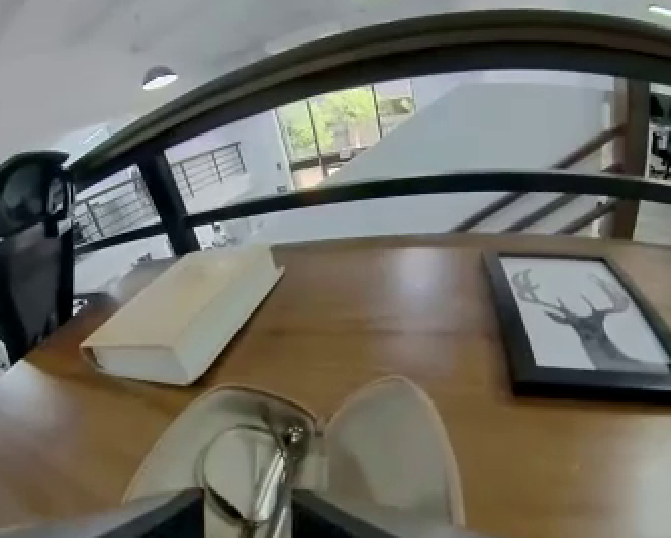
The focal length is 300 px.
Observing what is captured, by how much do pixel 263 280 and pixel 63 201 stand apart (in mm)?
557

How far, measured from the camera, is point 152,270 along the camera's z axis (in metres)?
0.543

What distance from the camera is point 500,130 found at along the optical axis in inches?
64.07

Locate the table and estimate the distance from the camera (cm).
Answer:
[417,306], 29.2 cm

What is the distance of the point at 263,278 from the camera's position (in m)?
0.350

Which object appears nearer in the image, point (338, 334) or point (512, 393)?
point (512, 393)

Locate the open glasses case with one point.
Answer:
(405, 433)

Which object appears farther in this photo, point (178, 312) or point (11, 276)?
point (11, 276)

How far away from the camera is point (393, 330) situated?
265mm

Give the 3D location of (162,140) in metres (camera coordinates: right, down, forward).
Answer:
(-0.319, -0.267, 0.530)

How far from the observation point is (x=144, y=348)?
8.45 inches

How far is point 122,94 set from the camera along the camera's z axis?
430.1 cm

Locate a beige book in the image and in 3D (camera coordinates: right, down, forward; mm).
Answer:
(186,314), at (-131, 38, 248)

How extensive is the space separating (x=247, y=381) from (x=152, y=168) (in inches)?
22.16

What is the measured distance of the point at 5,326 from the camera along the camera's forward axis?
33.6 centimetres

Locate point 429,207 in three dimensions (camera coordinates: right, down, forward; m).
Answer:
(0.553, -0.365, 1.870)

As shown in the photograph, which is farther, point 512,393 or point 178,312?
point 178,312

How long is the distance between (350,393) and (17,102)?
20.190 ft

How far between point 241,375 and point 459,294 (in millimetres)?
218

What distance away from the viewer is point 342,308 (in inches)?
11.97
